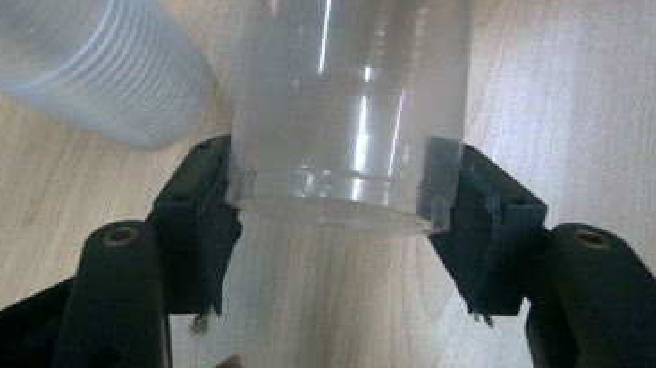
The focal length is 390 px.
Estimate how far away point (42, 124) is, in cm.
23.7
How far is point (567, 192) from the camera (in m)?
0.18
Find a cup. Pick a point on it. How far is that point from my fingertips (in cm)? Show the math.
Where the fingertips would meet: pixel (328, 179), depth ≈ 11.4 cm
Cup: pixel (351, 102), depth ≈ 7.8 cm
Forward = object depth - fingertip depth = 7.8 - 11.4 = -3.6 cm
Right of the fingertips ≈ 0.2 cm
Down from the fingertips ≈ -1.8 cm
Straight-line distance = sqrt(forward^2 + right^2 + down^2) = sqrt((-3.6)^2 + 0.2^2 + (-1.8)^2) = 4.0 cm
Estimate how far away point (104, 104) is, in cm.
15.7
